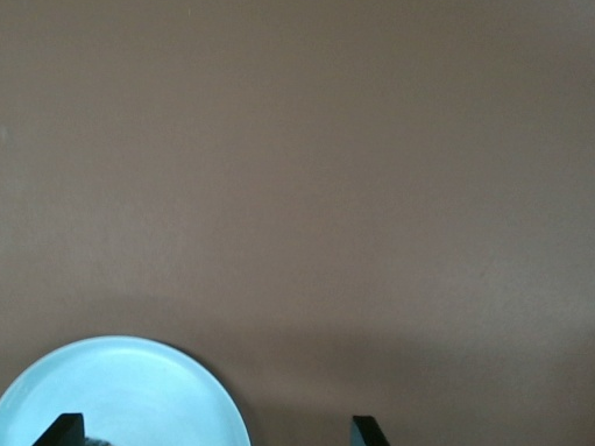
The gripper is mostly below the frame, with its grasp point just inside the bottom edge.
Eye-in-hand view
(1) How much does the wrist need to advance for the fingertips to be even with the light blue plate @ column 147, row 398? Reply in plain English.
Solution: The along-axis distance from the fingertips to the light blue plate works out to 155 millimeters.
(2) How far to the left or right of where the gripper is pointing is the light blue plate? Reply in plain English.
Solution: The lateral move that lines the hand up with the light blue plate is 61 millimeters left.
